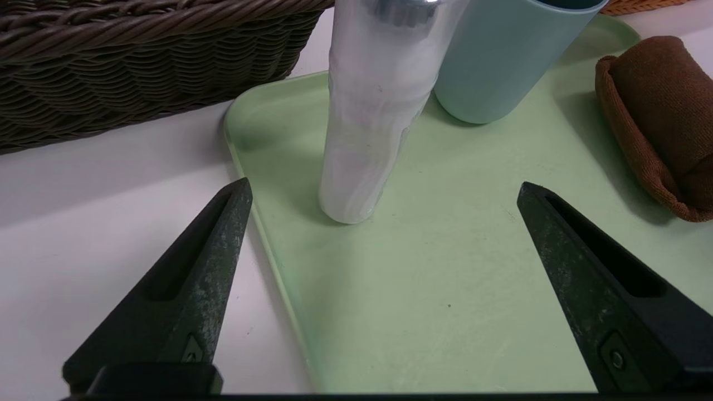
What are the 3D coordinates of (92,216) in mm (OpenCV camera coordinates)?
(-156, 8, 210)

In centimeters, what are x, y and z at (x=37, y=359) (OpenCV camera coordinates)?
(-15.7, 7.7, 17.6)

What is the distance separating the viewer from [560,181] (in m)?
0.262

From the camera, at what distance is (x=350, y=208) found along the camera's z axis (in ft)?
0.660

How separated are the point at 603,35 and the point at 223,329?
416 mm

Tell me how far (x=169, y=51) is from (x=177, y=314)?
16.0cm

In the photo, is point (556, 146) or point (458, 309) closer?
point (458, 309)

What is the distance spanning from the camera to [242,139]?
0.242m

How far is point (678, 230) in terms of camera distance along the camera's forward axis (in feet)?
0.840

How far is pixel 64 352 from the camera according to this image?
178 millimetres

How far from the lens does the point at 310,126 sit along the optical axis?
25.5cm

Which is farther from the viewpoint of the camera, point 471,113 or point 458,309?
point 471,113

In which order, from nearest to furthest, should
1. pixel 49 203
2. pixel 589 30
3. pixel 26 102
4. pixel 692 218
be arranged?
pixel 26 102 < pixel 49 203 < pixel 692 218 < pixel 589 30

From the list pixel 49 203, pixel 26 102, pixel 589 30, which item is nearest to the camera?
pixel 26 102

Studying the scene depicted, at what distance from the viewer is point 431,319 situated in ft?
0.679

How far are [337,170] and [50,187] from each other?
7.11 inches

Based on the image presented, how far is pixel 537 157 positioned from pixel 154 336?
274 millimetres

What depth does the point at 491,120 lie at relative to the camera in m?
0.263

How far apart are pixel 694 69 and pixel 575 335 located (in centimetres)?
25.8

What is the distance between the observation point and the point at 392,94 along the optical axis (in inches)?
4.74

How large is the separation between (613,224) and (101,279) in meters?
0.328

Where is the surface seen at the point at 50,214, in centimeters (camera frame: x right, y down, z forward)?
(-17.8, 0.7, 20.7)
